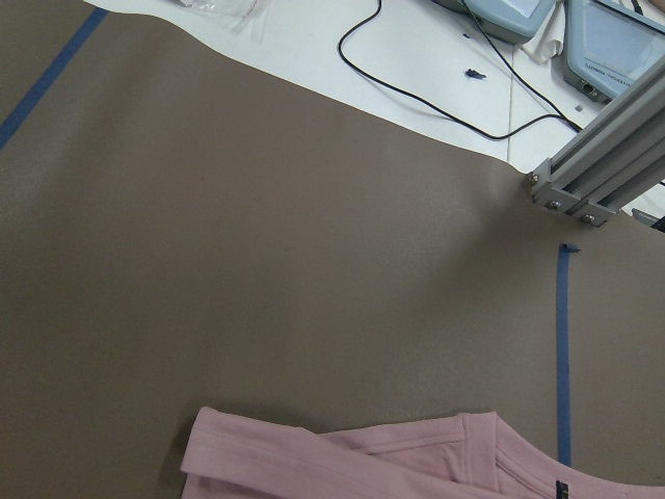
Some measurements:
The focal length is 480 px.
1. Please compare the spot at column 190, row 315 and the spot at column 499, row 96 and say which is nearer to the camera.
The spot at column 190, row 315
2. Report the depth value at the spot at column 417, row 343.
315 mm
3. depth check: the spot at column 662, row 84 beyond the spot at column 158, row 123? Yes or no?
No
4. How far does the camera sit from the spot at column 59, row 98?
324 mm
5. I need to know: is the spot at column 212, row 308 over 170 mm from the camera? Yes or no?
Yes
